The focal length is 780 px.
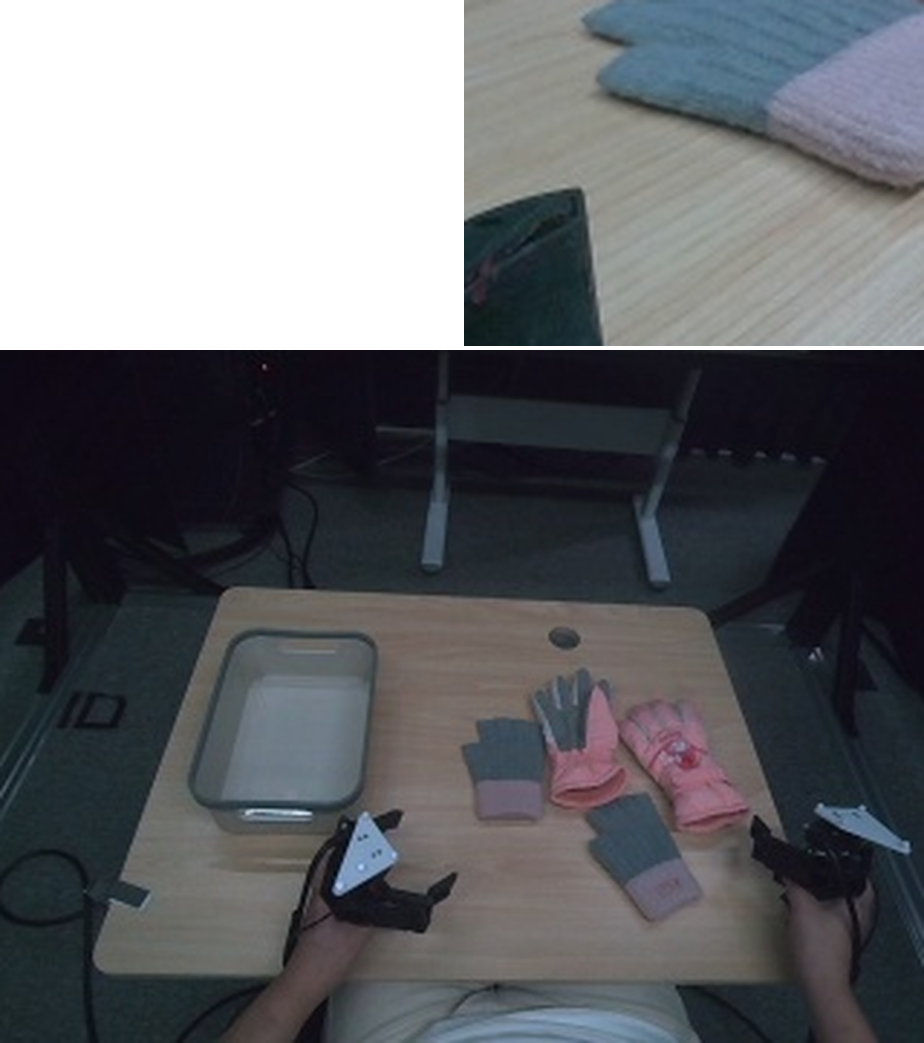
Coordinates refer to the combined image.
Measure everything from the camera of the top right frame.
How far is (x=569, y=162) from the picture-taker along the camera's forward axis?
23.6 centimetres

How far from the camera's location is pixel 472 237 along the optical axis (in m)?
0.089

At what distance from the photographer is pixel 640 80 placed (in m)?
0.256

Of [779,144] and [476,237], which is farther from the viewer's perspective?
[779,144]

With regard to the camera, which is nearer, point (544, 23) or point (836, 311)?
point (836, 311)

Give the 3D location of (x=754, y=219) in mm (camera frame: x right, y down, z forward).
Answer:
(16, 12, 202)

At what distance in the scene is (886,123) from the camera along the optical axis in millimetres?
207

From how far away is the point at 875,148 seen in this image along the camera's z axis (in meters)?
0.203

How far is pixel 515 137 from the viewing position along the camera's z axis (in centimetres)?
25.2

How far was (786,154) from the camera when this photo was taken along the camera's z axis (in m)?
0.224

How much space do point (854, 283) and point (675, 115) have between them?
0.092 m

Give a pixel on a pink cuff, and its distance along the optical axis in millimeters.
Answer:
(904, 98), 213 millimeters

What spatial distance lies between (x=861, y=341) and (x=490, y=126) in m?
0.143

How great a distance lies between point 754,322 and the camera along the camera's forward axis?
173 mm

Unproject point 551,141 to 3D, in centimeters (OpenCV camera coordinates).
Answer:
(-4.0, -0.9, 24.7)

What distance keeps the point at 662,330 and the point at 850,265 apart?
0.045 m

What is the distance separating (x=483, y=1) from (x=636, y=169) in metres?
0.144

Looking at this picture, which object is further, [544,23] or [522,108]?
[544,23]
